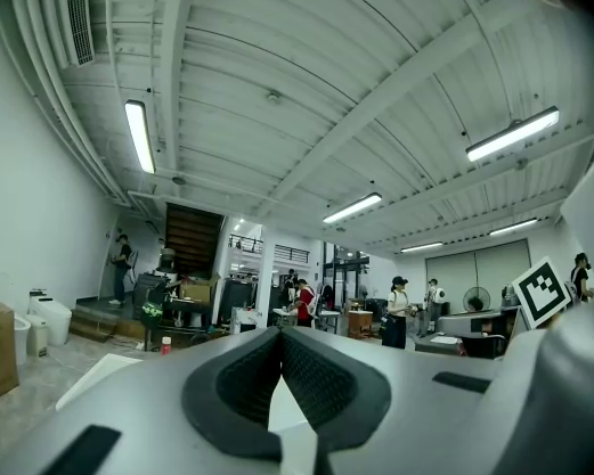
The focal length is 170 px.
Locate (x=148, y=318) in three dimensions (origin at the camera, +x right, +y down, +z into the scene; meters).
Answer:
(-1.975, 1.092, 1.685)

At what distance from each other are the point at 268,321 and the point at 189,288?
181.2 cm

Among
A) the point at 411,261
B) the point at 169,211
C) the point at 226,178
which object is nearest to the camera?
the point at 226,178

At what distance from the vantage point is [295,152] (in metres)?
2.059

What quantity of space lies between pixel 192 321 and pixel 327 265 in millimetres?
4064

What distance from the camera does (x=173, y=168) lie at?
1.973 metres

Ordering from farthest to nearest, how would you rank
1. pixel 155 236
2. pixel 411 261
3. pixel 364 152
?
pixel 411 261
pixel 155 236
pixel 364 152

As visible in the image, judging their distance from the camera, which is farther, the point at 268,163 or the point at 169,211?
the point at 169,211

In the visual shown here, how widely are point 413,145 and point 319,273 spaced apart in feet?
14.190

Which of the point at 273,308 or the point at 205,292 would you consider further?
the point at 273,308

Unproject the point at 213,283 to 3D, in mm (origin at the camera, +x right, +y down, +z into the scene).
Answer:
(-1532, 847, 2894)

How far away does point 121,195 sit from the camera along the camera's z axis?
221.8 cm

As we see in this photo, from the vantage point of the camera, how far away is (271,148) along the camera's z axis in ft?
6.608

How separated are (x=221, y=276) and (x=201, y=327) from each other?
3.426 feet

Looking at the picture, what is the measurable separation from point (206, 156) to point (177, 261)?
3.005 metres

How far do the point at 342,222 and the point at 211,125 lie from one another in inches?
128.74

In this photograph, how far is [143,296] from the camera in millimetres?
2129

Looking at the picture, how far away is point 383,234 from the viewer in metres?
4.462

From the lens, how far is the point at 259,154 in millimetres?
2104

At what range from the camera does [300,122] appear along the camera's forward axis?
1638 millimetres

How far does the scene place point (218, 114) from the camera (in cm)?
149.2

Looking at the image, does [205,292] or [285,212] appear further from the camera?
[285,212]

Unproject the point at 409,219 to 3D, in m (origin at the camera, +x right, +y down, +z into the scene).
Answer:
(2.479, -0.413, 3.501)
